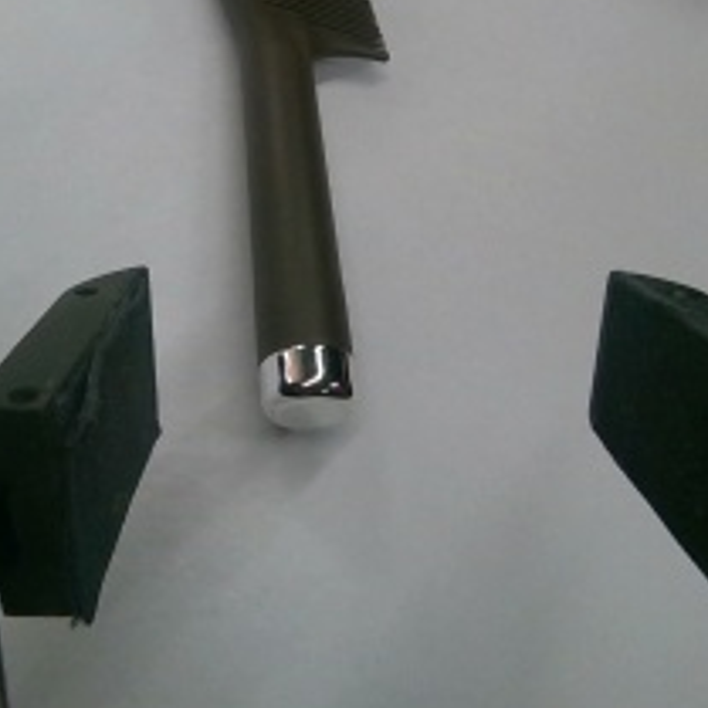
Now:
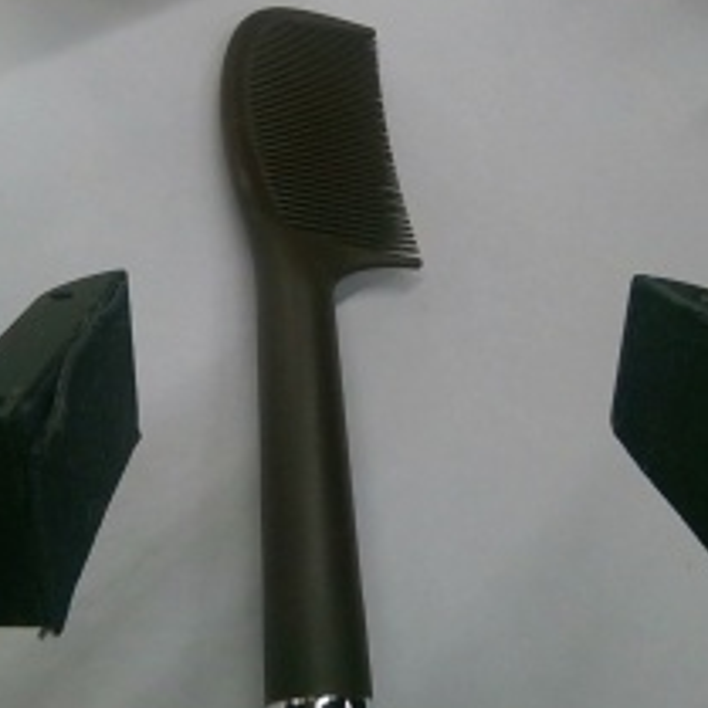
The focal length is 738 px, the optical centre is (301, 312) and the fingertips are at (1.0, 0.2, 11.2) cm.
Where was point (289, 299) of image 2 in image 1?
[274, 63]
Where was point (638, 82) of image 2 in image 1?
out of view
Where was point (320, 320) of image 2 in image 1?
[301, 85]
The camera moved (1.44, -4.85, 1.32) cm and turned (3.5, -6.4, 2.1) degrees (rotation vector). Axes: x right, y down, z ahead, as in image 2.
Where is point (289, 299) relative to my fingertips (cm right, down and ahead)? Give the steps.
Match in image 1: (274, 63)
Lens distortion: small
Corrected for the turn = (274, 63) rotated by (-3.5, 6.4, -2.1) degrees = (348, 112)
Parallax in y = 112 - 299 = -187 px
Pixels from centre = 112 - 312 = -200 px
Depth = (focal length × move down - pixels from centre × move ahead) / parallax = (738 × (-4.85) - (-200) × 1.32) / (-187) = (-3579.3 - (-264)) / (-187) = -3315.3 / (-187) = 17.7 cm
Right of the camera = (x - centre x) × depth / focal length = (289 - 301) × 17.7 / 738 = -0.3 cm
Down from the camera = (y - centre y) × depth / focal length = (299 - 312) × 17.7 / 738 = -0.3 cm
Offset = (right, down, depth) - fingertips = (-0.3, -0.3, 17.7) - (1.0, 0.2, 11.2) = (-1.3, -0.5, 6.5) cm
Between the fingers? no
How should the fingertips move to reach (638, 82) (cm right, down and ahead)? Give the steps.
Match in image 1: out of view, so can't triangulate
Depth ≈ 28.2 cm
Right of the camera = (x - centre x) × depth / focal length = (638 - 301) × 28.2 / 738 = 12.9 cm
Down from the camera = (y - centre y) × depth / focal length = (82 - 312) × 28.2 / 738 = -8.8 cm
Offset = (right, down, depth) - fingertips = (12.9, -8.8, 28.2) - (1.0, 0.2, 11.2) = (11.9, -9.0, 17.0) cm
Between the fingers? no
